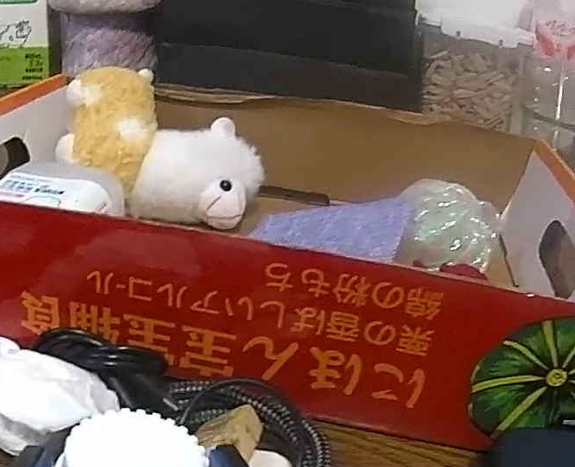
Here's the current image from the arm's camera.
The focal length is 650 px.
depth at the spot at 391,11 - 597 mm
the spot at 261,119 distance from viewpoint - 427 mm
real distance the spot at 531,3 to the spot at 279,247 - 579 mm
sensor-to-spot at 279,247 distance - 209 mm
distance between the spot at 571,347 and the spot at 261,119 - 271 mm
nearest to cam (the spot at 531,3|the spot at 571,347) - The spot at 571,347
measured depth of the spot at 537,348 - 211 mm
